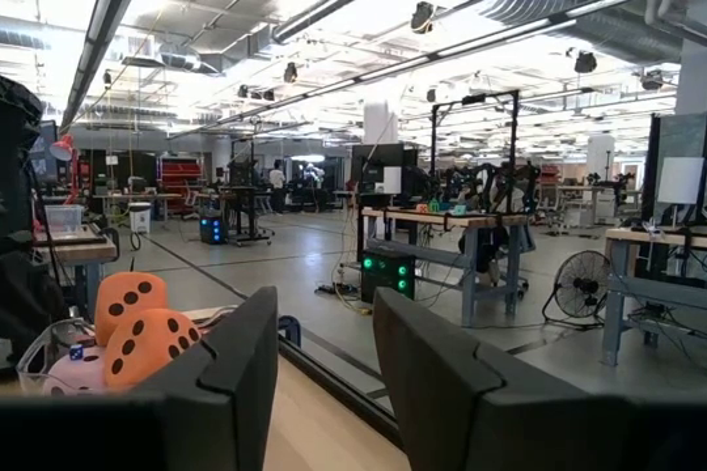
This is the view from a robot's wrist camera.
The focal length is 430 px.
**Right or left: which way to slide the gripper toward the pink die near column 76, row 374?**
Left

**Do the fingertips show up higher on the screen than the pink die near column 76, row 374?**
Yes

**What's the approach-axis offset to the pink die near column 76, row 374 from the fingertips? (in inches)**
10.7 inches

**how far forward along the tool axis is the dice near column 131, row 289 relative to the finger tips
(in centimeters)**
34.9 centimeters

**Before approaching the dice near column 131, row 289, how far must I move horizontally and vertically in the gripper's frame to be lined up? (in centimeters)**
20.1 centimeters to the left / 18.3 centimeters down

